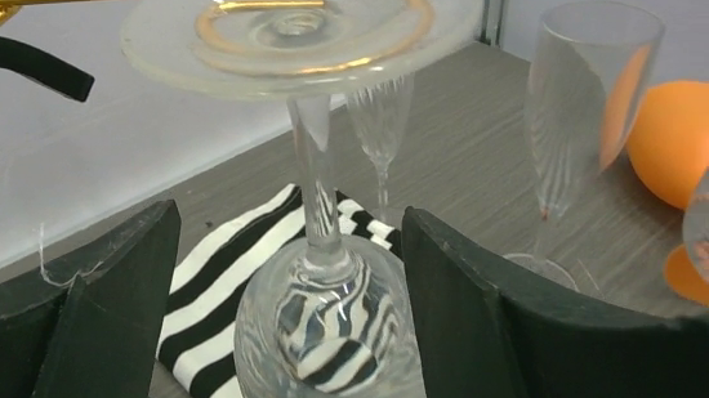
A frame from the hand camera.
<question>On the screen, which way vertically is the stem @ x=310, y=152 from the striped cloth @ x=212, y=277? Up or down?</question>
<answer>Up</answer>
<question>Would the fingertips stop short of being level with the striped cloth @ x=212, y=277 if the gripper moved 20 cm the way it points? Yes or no?</question>
<answer>No</answer>
<question>Is the striped cloth @ x=212, y=277 to the right or left of the gripper in the image?</question>
<answer>Left</answer>
<question>Destination is the stem @ x=310, y=152. Moving the striped cloth @ x=212, y=277 there: closer to the camera or farther from the camera?</question>
<answer>Closer</answer>
